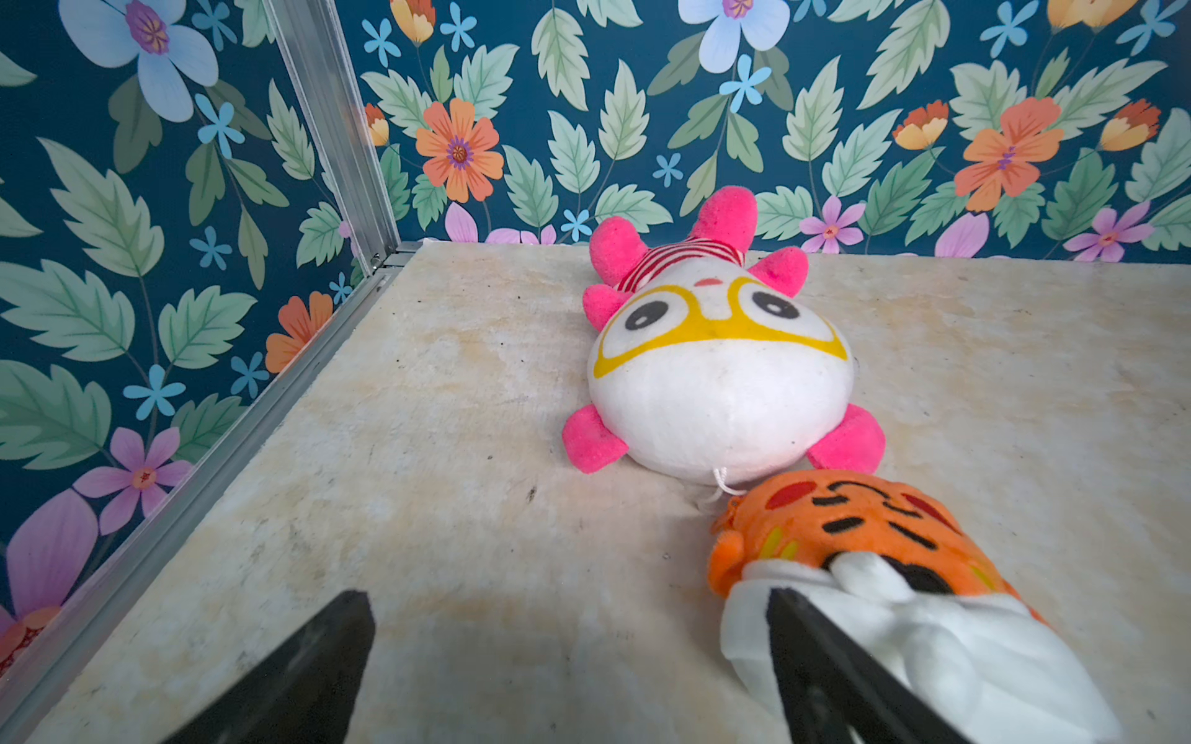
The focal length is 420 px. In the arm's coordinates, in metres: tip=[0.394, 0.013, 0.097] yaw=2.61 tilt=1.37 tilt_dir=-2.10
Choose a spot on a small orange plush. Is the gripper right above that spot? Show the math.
Small orange plush: pixel (812, 515)
Where the gripper would land: (580, 725)
Gap right in the image ≈ 0.084 m
Gap up in the image ≈ 0.045 m
Image right, in the arm's axes = (cos(yaw), sin(yaw)) = (cos(2.61), sin(2.61)) = (-0.862, 0.507)
Image up, in the arm's axes = (-sin(yaw), cos(yaw)) = (-0.507, -0.862)
Move = gap right × image right + gap up × image up = 0.084 × (-0.862, 0.507) + 0.045 × (-0.507, -0.862) = (-0.095, 0.004) m
Goal = tip + move = (0.394, 0.013) + (-0.095, 0.004) = (0.299, 0.017) m
Length of the move = √((-0.095)² + 0.004²) = 0.095 m
Lined up (within 0.02 m)? 0.095 ≥ 0.02, so no
